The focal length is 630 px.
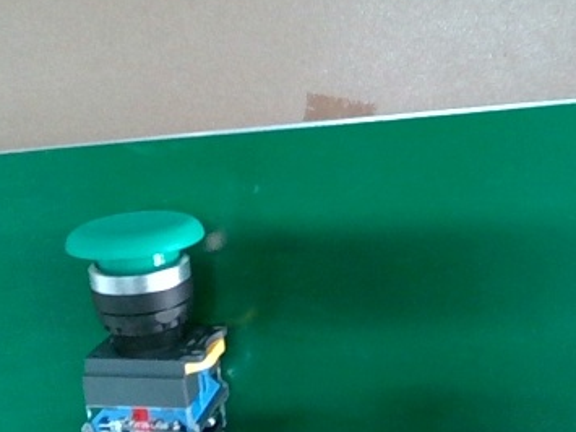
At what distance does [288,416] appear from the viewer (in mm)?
204

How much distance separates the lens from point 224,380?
20.7cm

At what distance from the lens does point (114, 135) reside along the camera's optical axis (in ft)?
0.94

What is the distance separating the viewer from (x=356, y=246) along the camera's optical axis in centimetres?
19.2

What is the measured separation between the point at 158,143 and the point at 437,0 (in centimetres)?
12.5

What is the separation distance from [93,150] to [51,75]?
100mm

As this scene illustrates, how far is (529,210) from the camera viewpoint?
0.588 feet

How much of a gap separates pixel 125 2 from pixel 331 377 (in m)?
0.18

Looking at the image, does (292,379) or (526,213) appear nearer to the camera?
(526,213)

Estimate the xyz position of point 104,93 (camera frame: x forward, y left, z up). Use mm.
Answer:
(284, 79, 53)

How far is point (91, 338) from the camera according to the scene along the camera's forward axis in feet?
0.71

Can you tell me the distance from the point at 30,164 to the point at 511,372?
0.549 ft

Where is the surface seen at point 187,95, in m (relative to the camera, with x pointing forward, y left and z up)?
(0.275, 0.042, 0.051)

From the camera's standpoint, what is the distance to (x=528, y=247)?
181 millimetres

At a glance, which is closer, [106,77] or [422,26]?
[422,26]

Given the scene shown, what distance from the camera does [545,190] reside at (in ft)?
0.58

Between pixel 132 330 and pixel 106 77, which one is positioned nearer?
pixel 132 330

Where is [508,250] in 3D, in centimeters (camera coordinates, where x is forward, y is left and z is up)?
(18.2, -6.6, -1.0)

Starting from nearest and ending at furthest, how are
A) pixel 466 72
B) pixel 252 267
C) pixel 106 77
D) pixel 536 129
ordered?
1. pixel 536 129
2. pixel 252 267
3. pixel 466 72
4. pixel 106 77

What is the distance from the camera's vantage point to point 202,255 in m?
0.20

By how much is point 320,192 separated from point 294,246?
0.02m

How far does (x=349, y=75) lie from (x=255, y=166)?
0.271ft

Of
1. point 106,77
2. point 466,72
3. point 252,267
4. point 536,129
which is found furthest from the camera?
point 106,77
